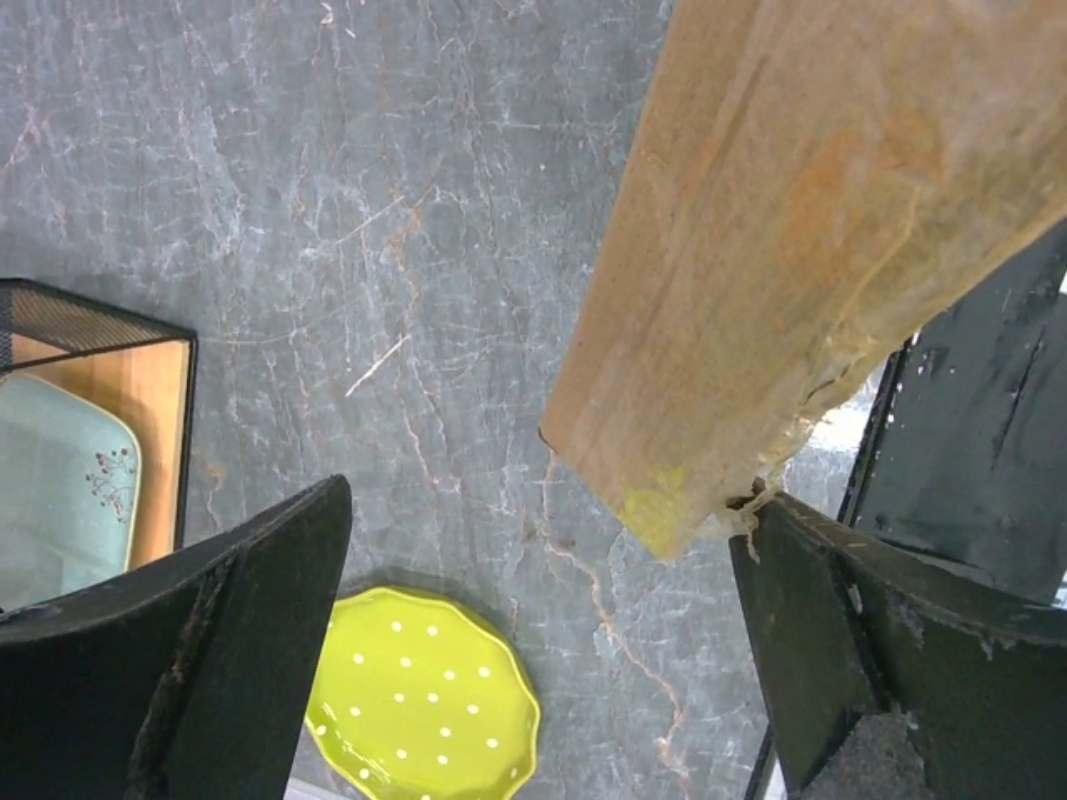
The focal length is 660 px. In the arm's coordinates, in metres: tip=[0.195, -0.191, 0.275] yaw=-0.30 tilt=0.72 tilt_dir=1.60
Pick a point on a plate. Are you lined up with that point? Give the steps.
Plate: pixel (424, 712)
Going straight down, the gripper lands at: (660, 345)
Error right in the picture ~ -0.168 m
Error up in the picture ~ -0.283 m
Picture right, in the arm's axes = (cos(yaw), sin(yaw)) = (cos(-0.30), sin(-0.30)) = (0.955, -0.296)
Picture up, in the arm's axes = (-sin(yaw), cos(yaw)) = (0.296, 0.955)
Move = error right * picture right + error up * picture up = -0.168 * (0.955, -0.296) + (-0.283) * (0.296, 0.955) = (-0.244, -0.221) m
New position = tip + move = (0.195, -0.191) + (-0.244, -0.221) = (-0.049, -0.412) m
Length of the move = sqrt((-0.244)**2 + (-0.221)**2) = 0.329 m
Lined up (within 0.02 m)? 0.329 >= 0.02, so no
